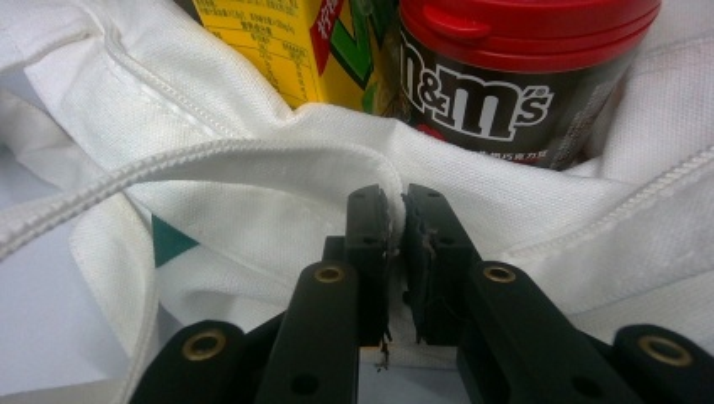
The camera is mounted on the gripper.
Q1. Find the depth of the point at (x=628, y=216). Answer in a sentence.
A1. From where the picture was taken, the point at (x=628, y=216) is about 8.5 centimetres away.

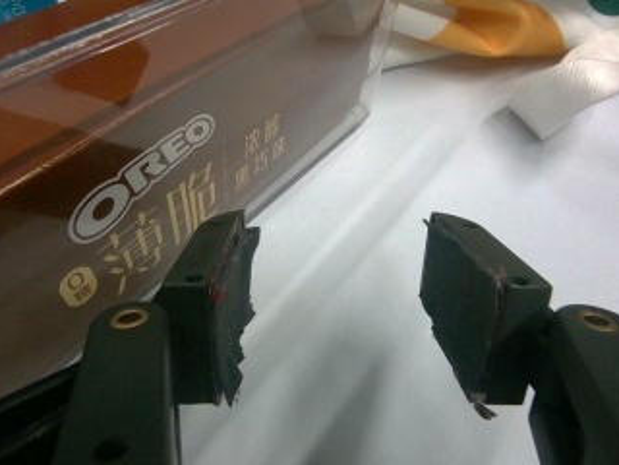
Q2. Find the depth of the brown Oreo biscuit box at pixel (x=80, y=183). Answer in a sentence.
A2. From where the picture was taken, the brown Oreo biscuit box at pixel (x=80, y=183) is about 7.9 centimetres away.

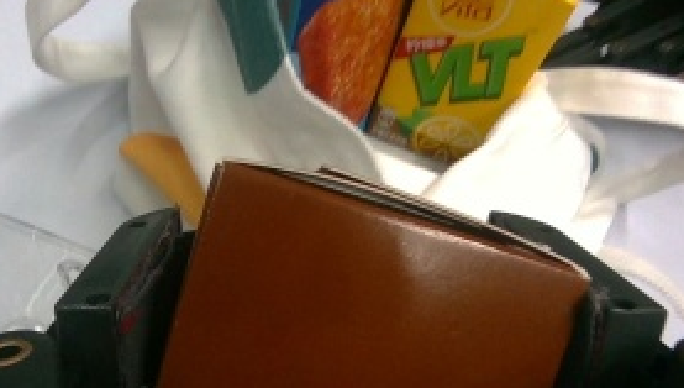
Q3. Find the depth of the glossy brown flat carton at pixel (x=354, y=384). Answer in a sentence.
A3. From where the picture was taken, the glossy brown flat carton at pixel (x=354, y=384) is about 7.6 centimetres away.

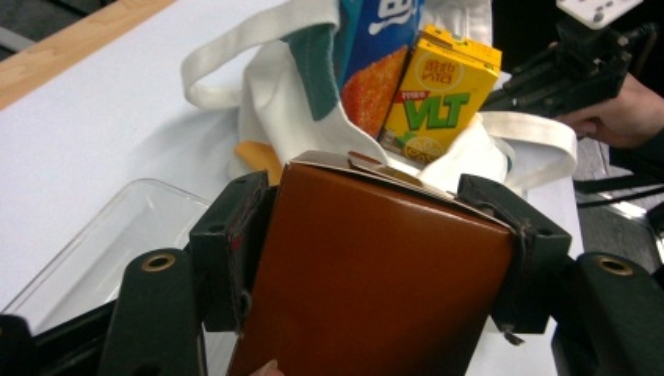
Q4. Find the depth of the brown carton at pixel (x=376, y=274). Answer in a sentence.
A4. From where the picture was taken, the brown carton at pixel (x=376, y=274) is about 7.8 centimetres away.

